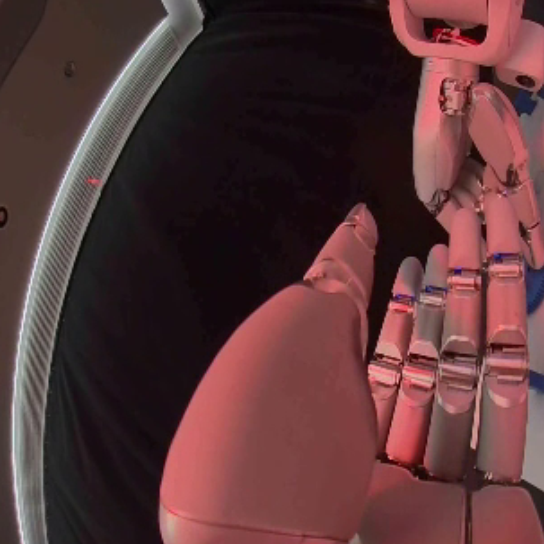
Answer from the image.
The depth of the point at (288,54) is 39 inches.
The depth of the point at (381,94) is 29 inches.
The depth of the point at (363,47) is 34 inches.
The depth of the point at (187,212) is 37 inches.
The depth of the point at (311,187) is 29 inches.
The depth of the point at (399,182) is 25 inches.
